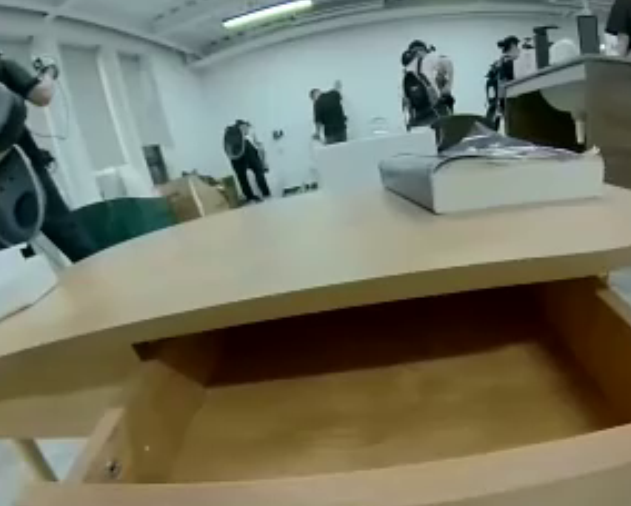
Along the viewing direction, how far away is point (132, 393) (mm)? Estimated at 205 millimeters.
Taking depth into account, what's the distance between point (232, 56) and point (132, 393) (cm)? approx 591.6 centimeters
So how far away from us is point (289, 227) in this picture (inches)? About 13.9 inches.
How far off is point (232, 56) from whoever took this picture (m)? 5.072 meters or so.
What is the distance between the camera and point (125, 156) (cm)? Approximately 382.4 centimeters.
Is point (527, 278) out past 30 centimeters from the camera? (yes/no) no
